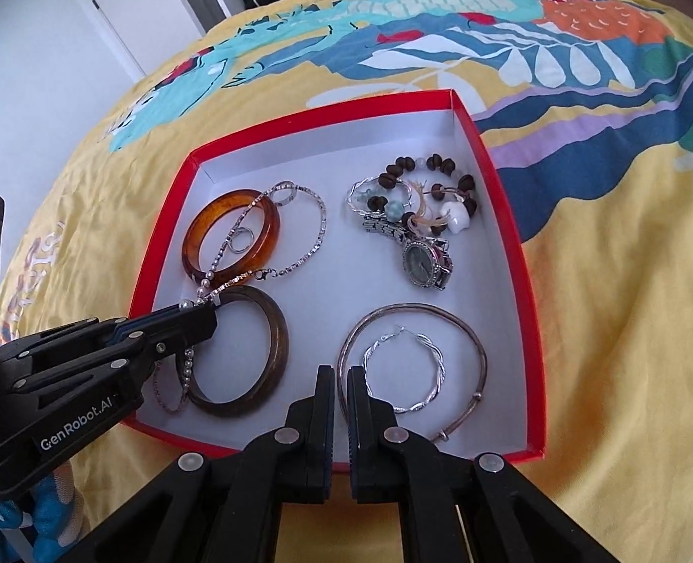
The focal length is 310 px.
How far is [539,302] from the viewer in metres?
0.125

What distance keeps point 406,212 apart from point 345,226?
39mm

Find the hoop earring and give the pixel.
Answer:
(437, 360)

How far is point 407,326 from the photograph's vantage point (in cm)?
14.2

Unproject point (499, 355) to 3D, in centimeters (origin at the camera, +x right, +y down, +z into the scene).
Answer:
(6.7, 3.1, 11.9)

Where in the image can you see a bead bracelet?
(437, 162)

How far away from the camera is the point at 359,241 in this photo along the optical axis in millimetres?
171

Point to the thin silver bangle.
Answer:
[477,340]

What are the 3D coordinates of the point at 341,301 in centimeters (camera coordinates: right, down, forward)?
(-0.3, 1.0, 15.7)

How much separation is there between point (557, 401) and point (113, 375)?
17.6cm

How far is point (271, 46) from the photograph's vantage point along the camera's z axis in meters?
0.409

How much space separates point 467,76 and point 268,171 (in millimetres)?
200

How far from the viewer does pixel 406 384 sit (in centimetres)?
13.0

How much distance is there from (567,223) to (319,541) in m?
0.200

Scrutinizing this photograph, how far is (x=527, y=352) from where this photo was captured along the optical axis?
0.324 ft

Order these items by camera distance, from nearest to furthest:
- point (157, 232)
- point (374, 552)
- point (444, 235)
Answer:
point (374, 552) → point (444, 235) → point (157, 232)

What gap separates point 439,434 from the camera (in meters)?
0.115

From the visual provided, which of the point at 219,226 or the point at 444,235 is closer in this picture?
the point at 444,235

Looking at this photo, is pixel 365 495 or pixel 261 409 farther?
pixel 261 409

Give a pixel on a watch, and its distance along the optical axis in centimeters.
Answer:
(420,263), 14.7 centimeters

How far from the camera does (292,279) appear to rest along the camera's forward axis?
0.557ft
